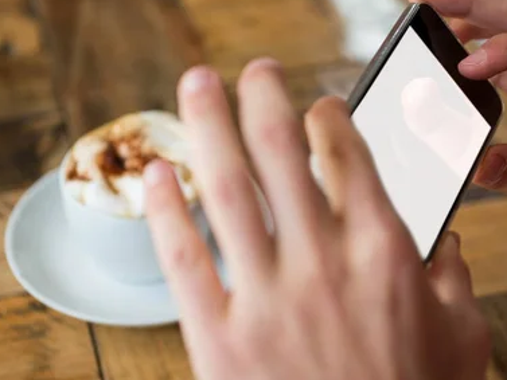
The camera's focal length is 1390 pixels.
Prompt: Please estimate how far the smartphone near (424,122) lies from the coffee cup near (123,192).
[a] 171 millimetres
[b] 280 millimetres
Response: [a]

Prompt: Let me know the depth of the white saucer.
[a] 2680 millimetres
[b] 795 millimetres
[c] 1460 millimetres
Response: [b]

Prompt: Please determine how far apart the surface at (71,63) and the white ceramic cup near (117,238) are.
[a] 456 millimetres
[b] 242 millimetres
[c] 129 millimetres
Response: [b]

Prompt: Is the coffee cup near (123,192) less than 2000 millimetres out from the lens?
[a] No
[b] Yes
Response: [b]

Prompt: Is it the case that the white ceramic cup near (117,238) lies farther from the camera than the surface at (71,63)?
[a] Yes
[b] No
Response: [b]

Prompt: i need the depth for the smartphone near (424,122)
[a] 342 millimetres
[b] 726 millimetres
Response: [b]

